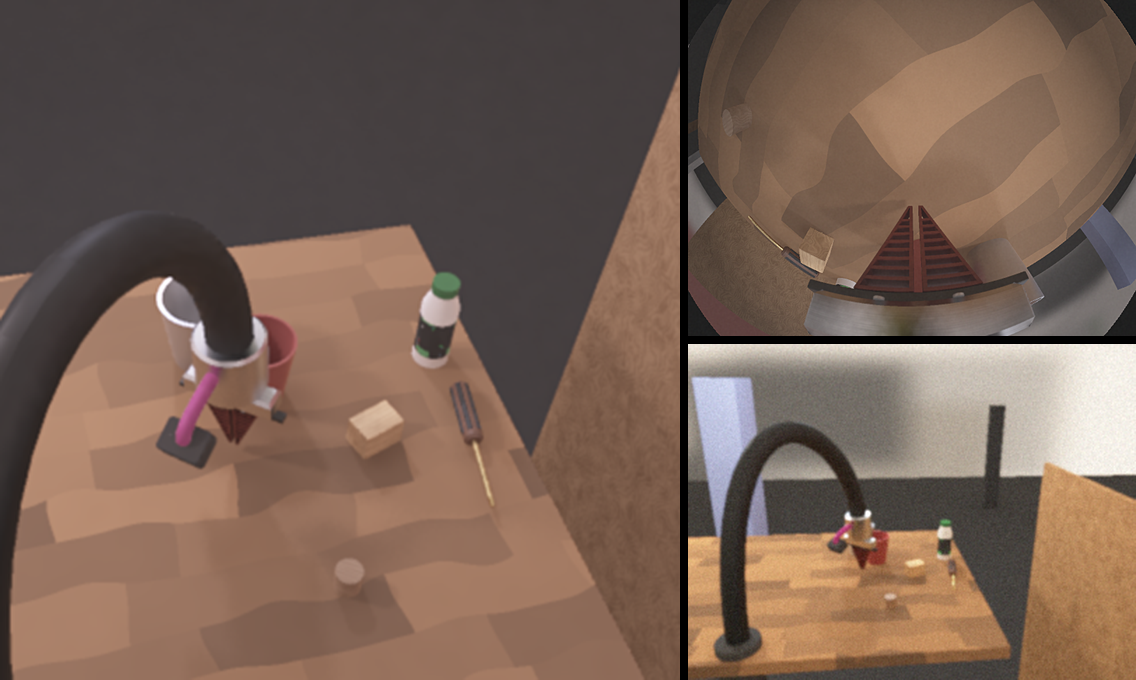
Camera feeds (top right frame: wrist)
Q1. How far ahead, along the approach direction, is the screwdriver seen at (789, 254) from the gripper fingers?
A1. 0.9 centimetres.

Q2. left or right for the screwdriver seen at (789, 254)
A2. Left.

